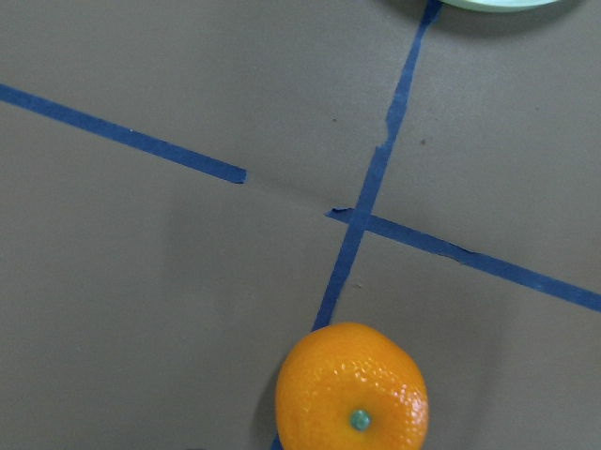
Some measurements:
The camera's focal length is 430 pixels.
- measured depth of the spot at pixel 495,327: 249 mm
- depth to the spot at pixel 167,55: 263 mm
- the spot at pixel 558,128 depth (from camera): 261 mm
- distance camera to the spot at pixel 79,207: 254 mm
